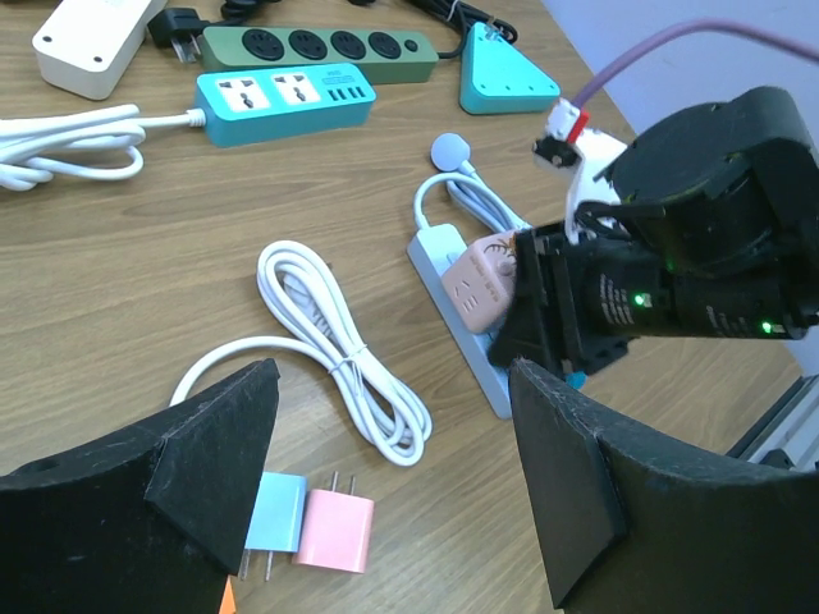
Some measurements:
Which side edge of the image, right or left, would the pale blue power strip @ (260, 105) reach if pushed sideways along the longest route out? Right.
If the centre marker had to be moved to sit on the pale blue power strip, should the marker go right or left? Left.
